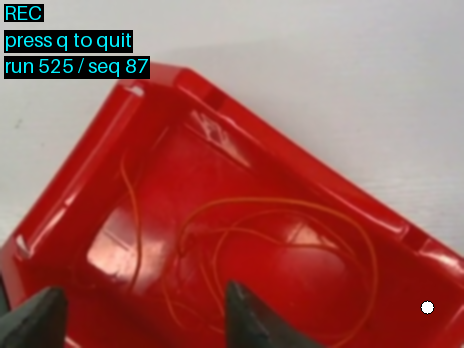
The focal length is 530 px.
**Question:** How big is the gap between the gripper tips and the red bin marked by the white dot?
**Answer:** 11.1 cm

